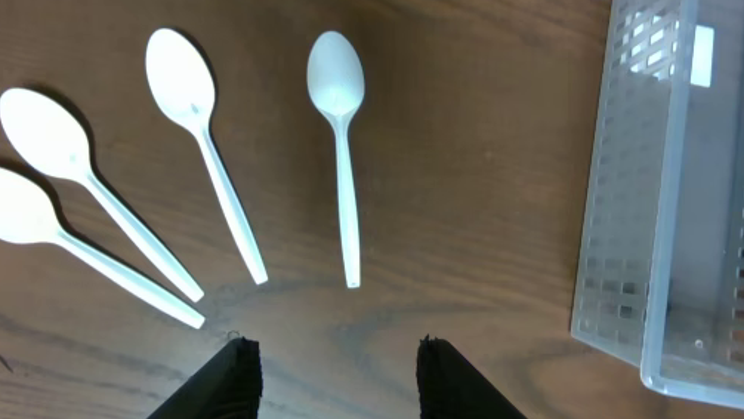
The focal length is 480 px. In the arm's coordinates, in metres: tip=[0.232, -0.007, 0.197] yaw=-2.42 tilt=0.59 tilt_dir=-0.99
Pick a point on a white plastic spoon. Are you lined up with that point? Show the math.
White plastic spoon: at (335, 68)
Spot straight below the gripper: (299, 291)
Gap right in the image: about 0.021 m
Gap up in the image: about 0.144 m
Image right, in the arm's axes = (cos(yaw), sin(yaw)) = (cos(-2.42), sin(-2.42)) = (-0.751, -0.661)
Image up, in the arm's axes = (-sin(yaw), cos(yaw)) = (0.661, -0.751)
Move = gap right * image right + gap up * image up = 0.021 * (-0.751, -0.661) + 0.144 * (0.661, -0.751) = (0.079, -0.122) m
Goal = tip + move = (0.232, -0.007) + (0.079, -0.122) = (0.311, -0.129) m
Distance to move = sqrt(0.079^2 + (-0.122)^2) = 0.145 m
Lined up (within 0.02 m)? 0.145 >= 0.02, so no
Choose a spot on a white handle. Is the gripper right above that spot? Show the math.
White handle: at (124, 276)
Spot straight below the gripper: (299, 291)
Gap right in the image: about -0.106 m
Gap up in the image: about 0.008 m
Image right, in the arm's axes = (cos(yaw), sin(yaw)) = (cos(-2.42), sin(-2.42)) = (-0.751, -0.661)
Image up, in the arm's axes = (-sin(yaw), cos(yaw)) = (0.661, -0.751)
Move = gap right * image right + gap up * image up = -0.106 * (-0.751, -0.661) + 0.008 * (0.661, -0.751) = (0.085, 0.064) m
Goal = tip + move = (0.232, -0.007) + (0.085, 0.064) = (0.317, 0.057) m
Distance to move = sqrt(0.085^2 + 0.064^2) = 0.106 m
Lined up (within 0.02 m)? 0.106 >= 0.02, so no
